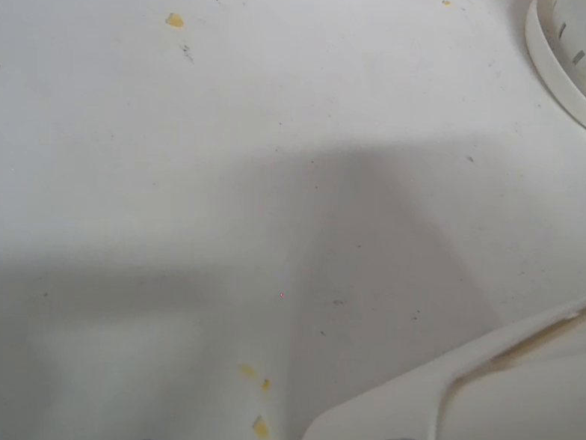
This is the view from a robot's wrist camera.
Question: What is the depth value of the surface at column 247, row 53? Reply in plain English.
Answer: In this image, the depth of the surface at column 247, row 53 is roughly 21.0cm.

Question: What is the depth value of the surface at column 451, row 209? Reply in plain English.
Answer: In this image, the depth of the surface at column 451, row 209 is roughly 23.3cm.

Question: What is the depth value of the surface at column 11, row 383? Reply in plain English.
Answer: In this image, the depth of the surface at column 11, row 383 is roughly 12.6cm.

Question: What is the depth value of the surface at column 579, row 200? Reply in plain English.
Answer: In this image, the depth of the surface at column 579, row 200 is roughly 29.0cm.

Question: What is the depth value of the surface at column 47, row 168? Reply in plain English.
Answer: In this image, the depth of the surface at column 47, row 168 is roughly 15.0cm.

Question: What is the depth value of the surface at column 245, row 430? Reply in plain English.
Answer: In this image, the depth of the surface at column 245, row 430 is roughly 15.0cm.

